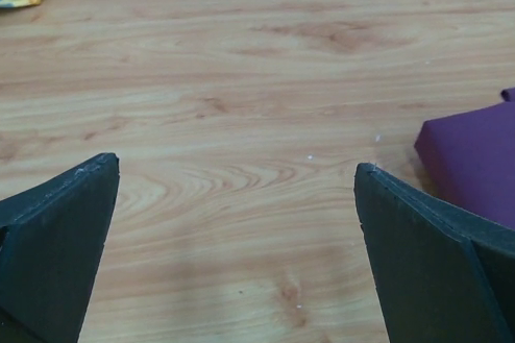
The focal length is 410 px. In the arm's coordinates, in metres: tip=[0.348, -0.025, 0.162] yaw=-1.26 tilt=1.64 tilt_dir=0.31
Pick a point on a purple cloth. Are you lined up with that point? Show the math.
Purple cloth: at (493, 160)
Going straight down, the gripper lands at: (234, 309)
Error right in the picture ≈ 0.166 m
Error up in the picture ≈ 0.074 m
Picture right, in the arm's axes = (cos(yaw), sin(yaw)) = (cos(-1.26), sin(-1.26)) = (0.306, -0.952)
Picture up, in the arm's axes = (-sin(yaw), cos(yaw)) = (0.952, 0.306)
Move = error right × picture right + error up × picture up = 0.166 × (0.306, -0.952) + 0.074 × (0.952, 0.306) = (0.121, -0.135) m
New position = tip + move = (0.348, -0.025) + (0.121, -0.135) = (0.469, -0.160) m
Length of the move = √(0.121² + (-0.135)²) = 0.181 m
Lined up (within 0.02 m)? 0.181 ≥ 0.02, so no
